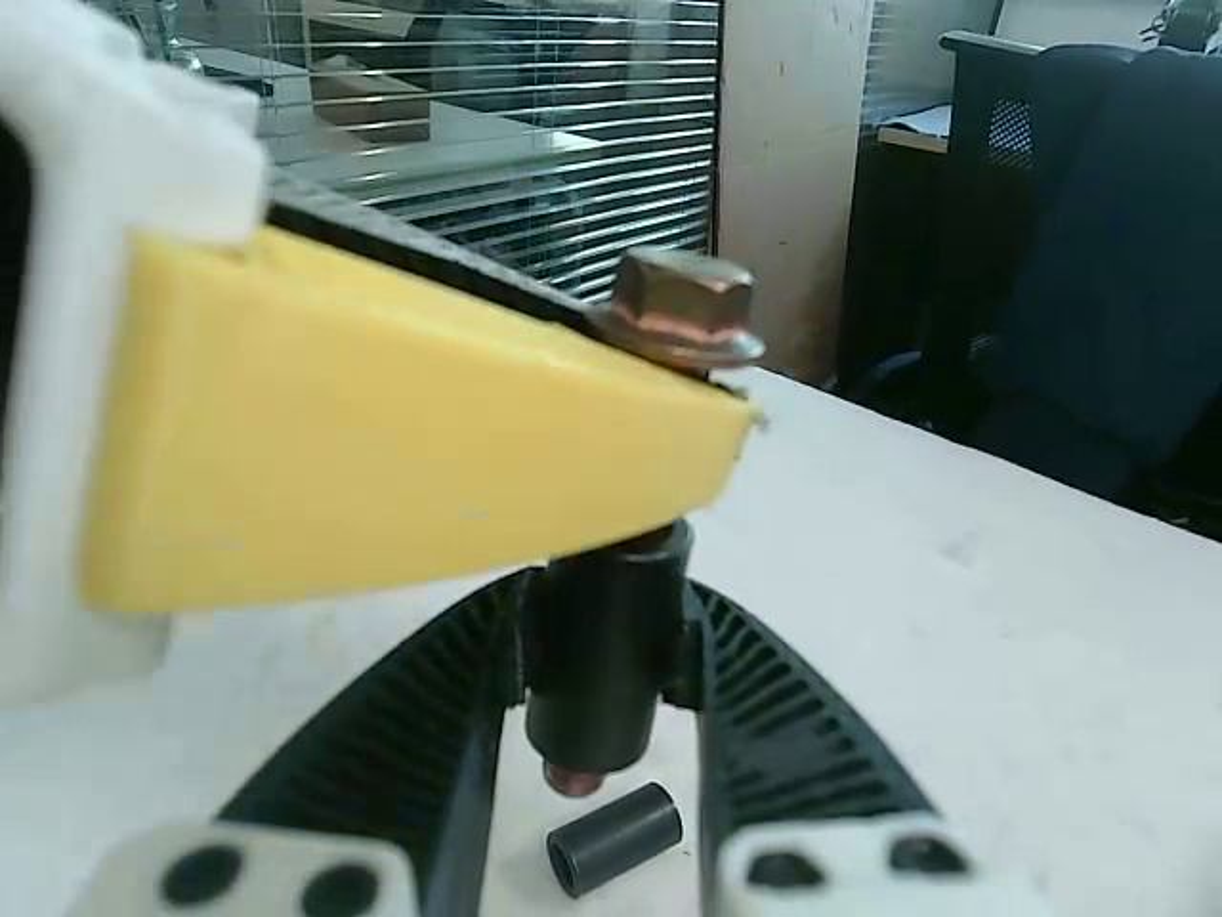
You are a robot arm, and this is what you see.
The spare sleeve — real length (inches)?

1.5

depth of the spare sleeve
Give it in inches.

9.2

